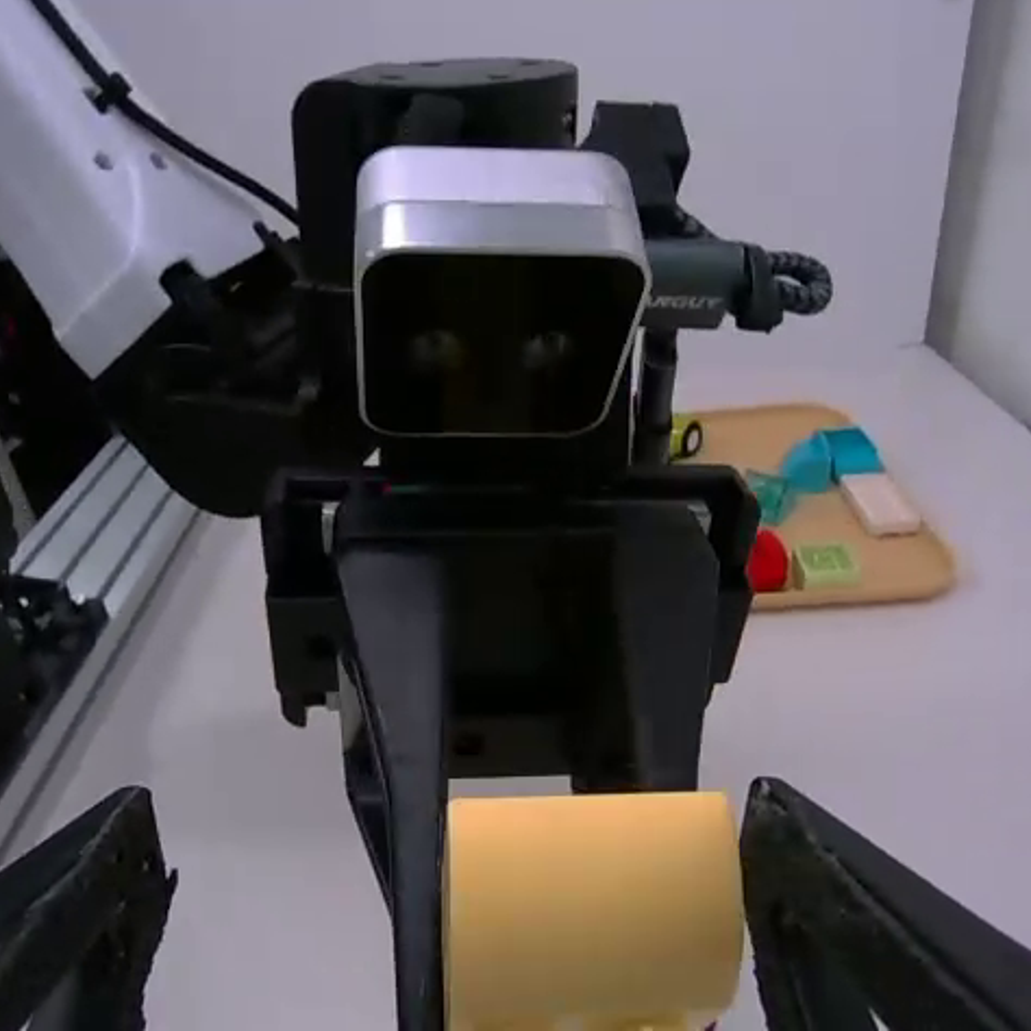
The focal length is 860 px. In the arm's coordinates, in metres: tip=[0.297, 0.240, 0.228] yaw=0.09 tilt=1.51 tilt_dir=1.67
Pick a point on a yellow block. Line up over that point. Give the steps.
Yellow block: at (590, 905)
Spot straight below the gripper: (453, 834)
Error right in the image ≈ 0.014 m
Error up in the image ≈ -0.006 m
Image right, in the arm's axes = (cos(yaw), sin(yaw)) = (cos(0.09), sin(0.09)) = (0.996, 0.090)
Image up, in the arm's axes = (-sin(yaw), cos(yaw)) = (-0.090, 0.996)
Move = error right × image right + error up × image up = 0.014 × (0.996, 0.090) + (-0.006) × (-0.090, 0.996) = (0.014, -0.005) m
Target = tip + move = (0.297, 0.240) + (0.014, -0.005) = (0.311, 0.235) m
Distance to move = √(0.014² + (-0.005)²) = 0.015 m
Lined up before the move (within 0.02 m)? 0.015 < 0.02, so yes
